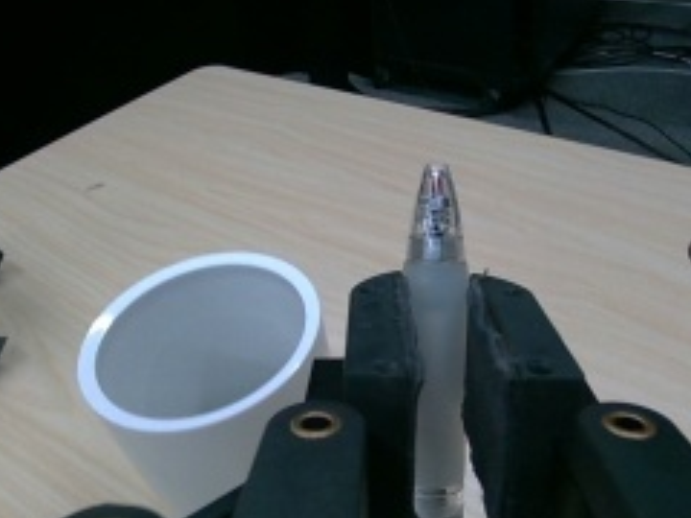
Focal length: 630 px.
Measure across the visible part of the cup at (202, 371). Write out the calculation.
Actual size ≈ 8.2 cm
Edge pixels: (115, 437), (313, 289)
Size in the image = √((313 - 115)² + (437 - 289)²) = 247 px
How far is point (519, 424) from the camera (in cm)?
7.4
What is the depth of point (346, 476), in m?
0.062
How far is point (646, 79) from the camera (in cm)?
190.4
